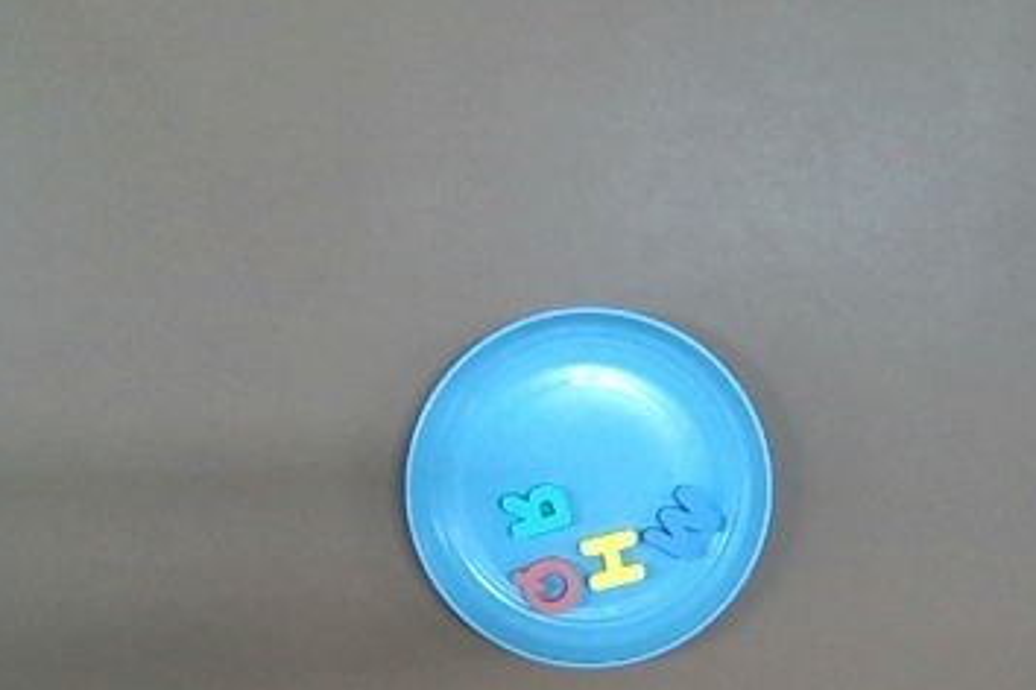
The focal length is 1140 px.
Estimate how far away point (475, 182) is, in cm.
60.6
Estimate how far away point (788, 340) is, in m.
0.620
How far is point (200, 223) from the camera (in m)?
0.611
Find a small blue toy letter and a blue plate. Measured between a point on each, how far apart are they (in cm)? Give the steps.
Small blue toy letter: at (689, 521), depth ≈ 62.7 cm
Blue plate: at (586, 457), depth ≈ 62.5 cm
Offset in the image plane ≈ 6.7 cm
Depth offset = 62.7 - 62.5 = 0.2 cm
Total distance = √(offset in the image plane² + depth offset²) = √(6.7² + 0.2²) = 6.7 cm
